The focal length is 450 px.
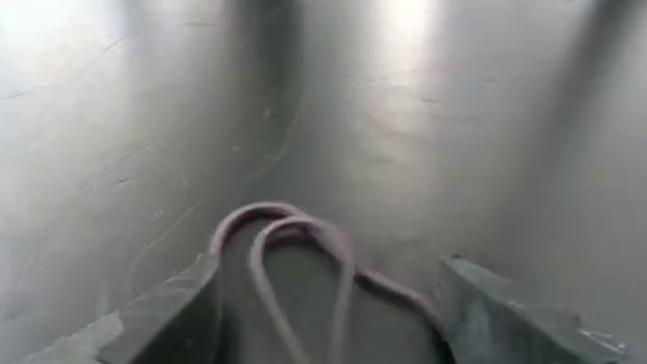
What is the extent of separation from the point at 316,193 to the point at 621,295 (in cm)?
8.6

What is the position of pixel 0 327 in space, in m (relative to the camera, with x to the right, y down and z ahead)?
(-0.083, 0.037, 0.107)

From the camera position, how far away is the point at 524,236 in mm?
132

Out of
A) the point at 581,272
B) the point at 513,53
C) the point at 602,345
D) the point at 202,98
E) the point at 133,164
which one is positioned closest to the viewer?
the point at 602,345

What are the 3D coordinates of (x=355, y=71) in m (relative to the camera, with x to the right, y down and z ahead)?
(0.013, -0.046, 0.189)

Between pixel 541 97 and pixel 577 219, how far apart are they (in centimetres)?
6.2

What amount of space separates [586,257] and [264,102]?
0.388 ft

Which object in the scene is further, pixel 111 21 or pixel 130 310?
pixel 111 21

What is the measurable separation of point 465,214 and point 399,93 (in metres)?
0.063

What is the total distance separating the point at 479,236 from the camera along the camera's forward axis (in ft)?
0.432

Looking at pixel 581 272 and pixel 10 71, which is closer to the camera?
pixel 581 272

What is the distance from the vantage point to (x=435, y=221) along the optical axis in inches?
5.33

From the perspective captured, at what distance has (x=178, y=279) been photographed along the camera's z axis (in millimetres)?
89

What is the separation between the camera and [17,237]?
0.413 feet

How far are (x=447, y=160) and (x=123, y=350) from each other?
0.121m

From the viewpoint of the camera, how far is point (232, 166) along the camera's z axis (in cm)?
14.9

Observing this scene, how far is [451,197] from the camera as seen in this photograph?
142 mm

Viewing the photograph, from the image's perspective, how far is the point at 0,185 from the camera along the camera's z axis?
0.140 meters

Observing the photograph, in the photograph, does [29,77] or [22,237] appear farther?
[29,77]

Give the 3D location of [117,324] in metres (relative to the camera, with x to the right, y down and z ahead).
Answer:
(-0.033, 0.023, 0.068)

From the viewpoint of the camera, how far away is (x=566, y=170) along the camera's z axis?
0.498 feet

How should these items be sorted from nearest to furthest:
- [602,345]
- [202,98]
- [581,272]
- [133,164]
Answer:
[602,345], [581,272], [133,164], [202,98]
